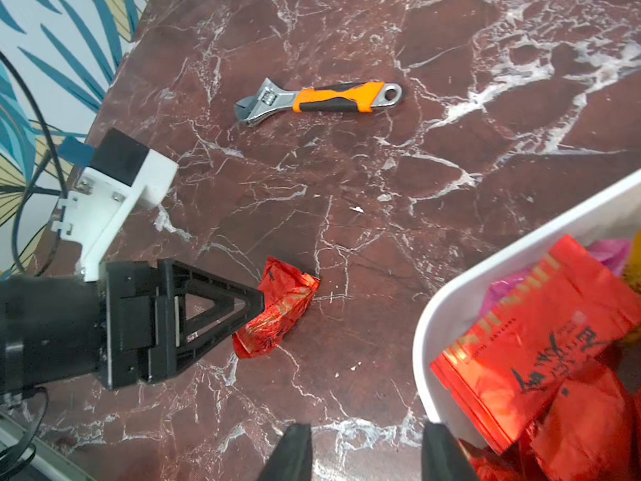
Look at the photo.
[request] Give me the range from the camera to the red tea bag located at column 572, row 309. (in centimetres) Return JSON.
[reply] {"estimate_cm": 19.4}
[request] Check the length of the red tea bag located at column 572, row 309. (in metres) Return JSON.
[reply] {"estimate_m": 0.105}
